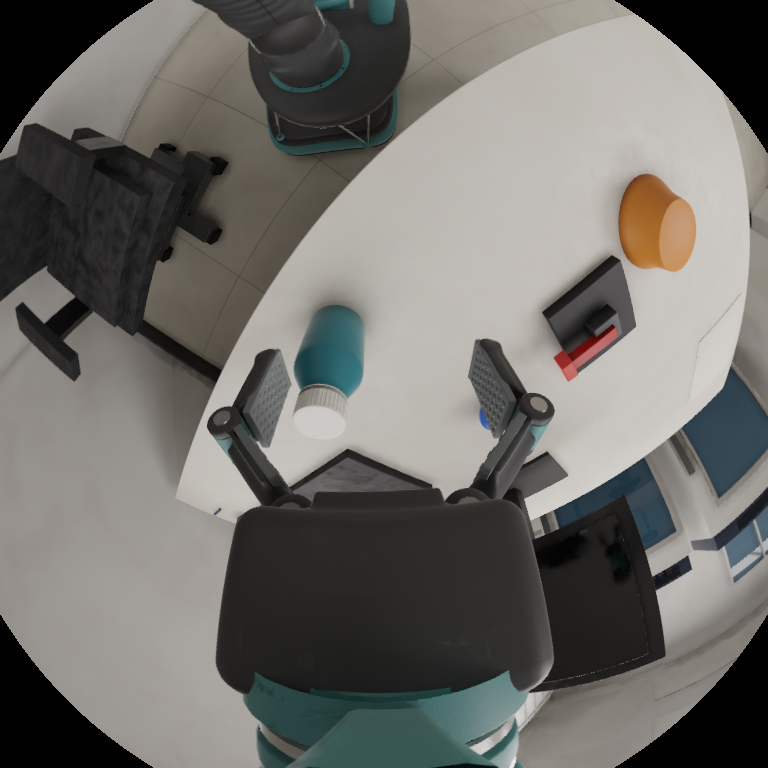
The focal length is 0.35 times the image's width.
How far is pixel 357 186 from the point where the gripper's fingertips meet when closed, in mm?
201

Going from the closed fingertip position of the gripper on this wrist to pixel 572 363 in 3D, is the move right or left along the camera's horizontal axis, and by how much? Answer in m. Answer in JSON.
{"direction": "right", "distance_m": 0.256}

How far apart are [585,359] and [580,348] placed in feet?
0.06

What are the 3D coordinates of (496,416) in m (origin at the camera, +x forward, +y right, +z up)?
(0.105, 0.047, -0.014)

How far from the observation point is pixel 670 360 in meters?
0.37

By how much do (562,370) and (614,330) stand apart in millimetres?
100

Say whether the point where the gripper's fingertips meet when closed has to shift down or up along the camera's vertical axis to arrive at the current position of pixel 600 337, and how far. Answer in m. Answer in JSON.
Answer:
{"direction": "up", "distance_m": 0.052}

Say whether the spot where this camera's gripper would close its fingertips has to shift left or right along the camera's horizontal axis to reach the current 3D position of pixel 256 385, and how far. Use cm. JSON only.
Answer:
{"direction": "left", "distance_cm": 5.1}

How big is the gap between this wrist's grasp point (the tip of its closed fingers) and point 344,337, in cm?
13.2

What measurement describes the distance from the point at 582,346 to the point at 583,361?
2.2 cm

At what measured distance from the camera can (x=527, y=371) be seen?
387mm

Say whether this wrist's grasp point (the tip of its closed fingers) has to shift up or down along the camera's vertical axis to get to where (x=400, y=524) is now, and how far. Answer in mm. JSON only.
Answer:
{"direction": "down", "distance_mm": 41}

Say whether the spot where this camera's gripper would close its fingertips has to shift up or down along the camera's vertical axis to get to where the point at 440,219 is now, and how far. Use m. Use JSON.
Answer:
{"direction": "up", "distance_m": 0.159}

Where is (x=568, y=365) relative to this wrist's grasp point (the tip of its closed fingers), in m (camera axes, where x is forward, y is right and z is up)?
(0.167, 0.251, 0.013)

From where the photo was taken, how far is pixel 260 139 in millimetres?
625

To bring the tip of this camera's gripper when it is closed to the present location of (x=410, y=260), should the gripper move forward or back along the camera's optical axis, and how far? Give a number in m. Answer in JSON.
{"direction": "forward", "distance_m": 0.137}

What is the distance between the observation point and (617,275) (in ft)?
0.81

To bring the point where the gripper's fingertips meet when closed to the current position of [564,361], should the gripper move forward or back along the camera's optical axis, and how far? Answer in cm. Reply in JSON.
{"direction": "forward", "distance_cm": 17.4}

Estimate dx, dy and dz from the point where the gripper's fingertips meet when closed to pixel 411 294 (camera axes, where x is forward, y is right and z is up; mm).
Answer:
(166, 35, 93)

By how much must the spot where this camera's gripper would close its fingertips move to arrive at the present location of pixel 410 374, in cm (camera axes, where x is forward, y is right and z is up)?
(25.0, 4.1, 0.2)
